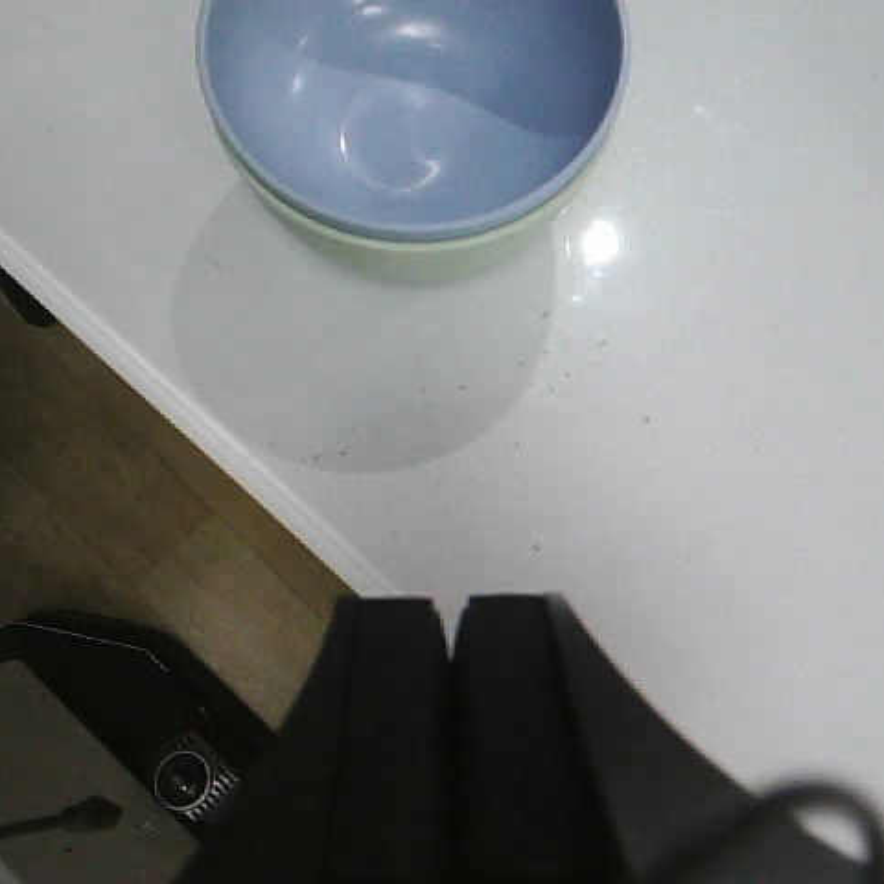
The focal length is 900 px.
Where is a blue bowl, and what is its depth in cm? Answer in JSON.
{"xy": [406, 120], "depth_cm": 34.2}
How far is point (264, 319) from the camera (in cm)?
32.8
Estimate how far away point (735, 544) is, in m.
0.296
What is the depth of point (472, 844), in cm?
7.5
